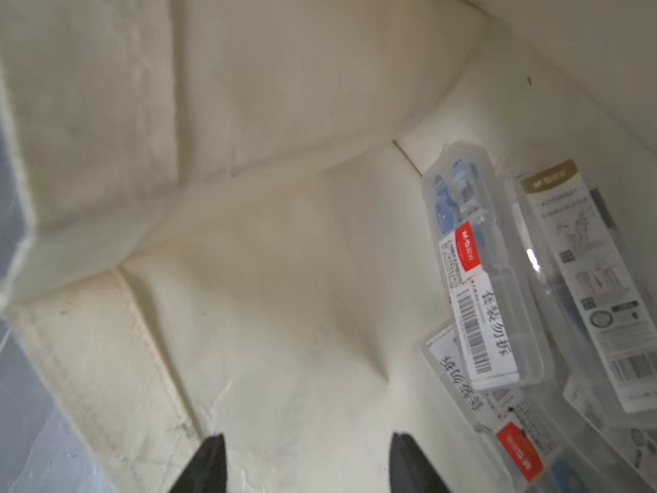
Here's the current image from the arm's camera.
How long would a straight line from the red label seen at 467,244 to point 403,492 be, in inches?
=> 4.9 inches.
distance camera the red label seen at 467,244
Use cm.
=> 18.5 centimeters.
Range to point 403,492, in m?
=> 0.082 meters.
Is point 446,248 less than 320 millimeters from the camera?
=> Yep.
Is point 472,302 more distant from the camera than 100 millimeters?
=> Yep.
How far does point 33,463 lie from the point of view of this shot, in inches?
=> 8.3 inches.
